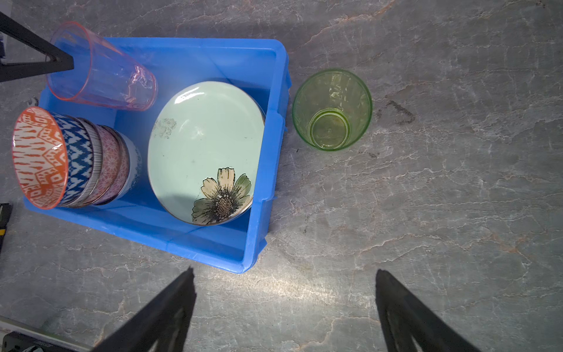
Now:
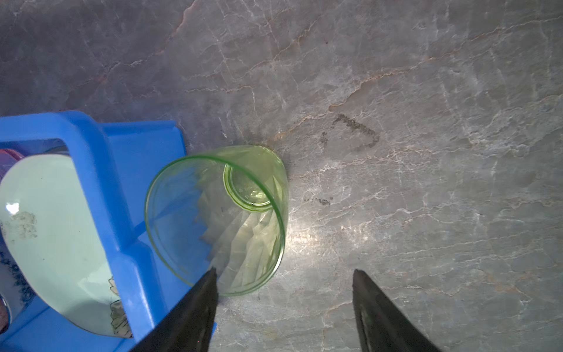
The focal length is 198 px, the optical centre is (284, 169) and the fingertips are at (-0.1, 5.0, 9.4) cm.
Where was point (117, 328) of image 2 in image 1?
[196, 218]
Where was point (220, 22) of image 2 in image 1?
[330, 44]
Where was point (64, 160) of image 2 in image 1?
[226, 92]
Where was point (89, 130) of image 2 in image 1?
[287, 57]
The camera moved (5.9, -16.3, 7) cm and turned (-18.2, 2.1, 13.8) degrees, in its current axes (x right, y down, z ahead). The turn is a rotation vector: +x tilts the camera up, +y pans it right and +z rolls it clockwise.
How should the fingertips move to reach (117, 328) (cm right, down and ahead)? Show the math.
Same point in image 1: (196, 218)
Lens distortion: small
Without the rotation = (196, 218) rotated by (18.2, -2.1, -13.8) degrees = (198, 175)
Shift in y = 175 − 328 = -153 px
Pixels from centre = 175 − 169 = 6 px
Depth = (focal length × move down − pixels from centre × move ahead) / shift = (198 × (-16.3) − 6 × 7) / (-153) = (-3227.4 − 42) / (-153) = -3269.4 / (-153) = 21.4 cm
Right of the camera ≈ -18.2 cm
Down from the camera ≈ 16.2 cm
From the fingertips = (right, down, depth) − fingertips = (-18.2, 16.2, 21.4) − (-0.1, 5.0, 9.4) = (-18.1, 11.2, 12.0) cm
Between the fingers? no
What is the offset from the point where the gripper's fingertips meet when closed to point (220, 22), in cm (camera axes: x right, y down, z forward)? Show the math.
Same point in image 1: (330, 44)
Lens distortion: small, but non-square pixels can throw off triangulation
Depth ≈ 16.5 cm
Right of the camera ≈ -5.4 cm
Down from the camera ≈ -11.5 cm
From the fingertips = (right, down, depth) − fingertips = (-5.4, -11.5, 16.5) − (-0.1, 5.0, 9.4) = (-5.3, -16.5, 7.1) cm
Between the fingers? no
